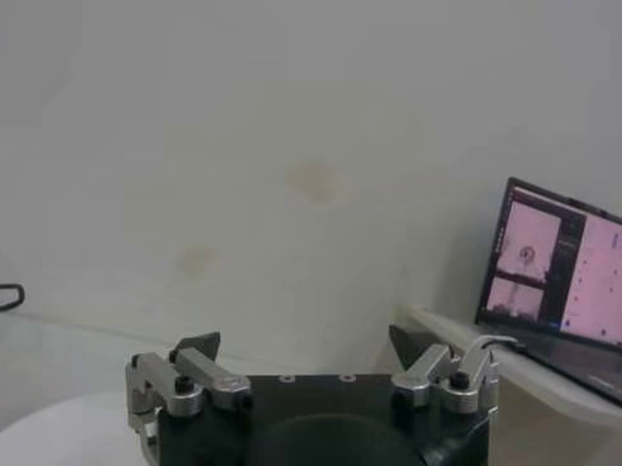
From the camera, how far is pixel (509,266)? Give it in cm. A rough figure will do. 68 cm.
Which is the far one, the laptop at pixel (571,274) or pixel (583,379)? The laptop at pixel (571,274).
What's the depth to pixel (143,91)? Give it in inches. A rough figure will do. 24 in.
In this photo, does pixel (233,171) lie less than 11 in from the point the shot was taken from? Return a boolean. False
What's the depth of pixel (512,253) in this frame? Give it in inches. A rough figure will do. 27 in.
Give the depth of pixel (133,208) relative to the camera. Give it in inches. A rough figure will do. 24 in.
